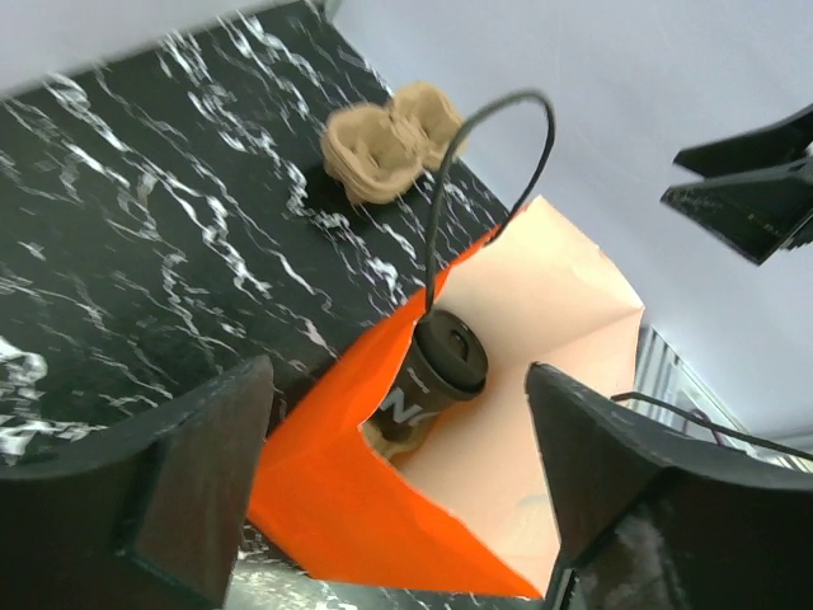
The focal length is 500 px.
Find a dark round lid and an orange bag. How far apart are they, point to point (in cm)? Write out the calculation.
Dark round lid: pixel (452, 350), depth ≈ 40.6 cm
Orange bag: pixel (455, 520), depth ≈ 20.5 cm
Gap across the image ≈ 5.7 cm
Depth gap = 40.6 - 20.5 = 20.1 cm
Distance = √(gap across the image² + depth gap²) = √(5.7² + 20.1²) = 20.9 cm
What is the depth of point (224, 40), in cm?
59.1
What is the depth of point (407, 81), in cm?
77.6
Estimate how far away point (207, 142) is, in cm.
52.4
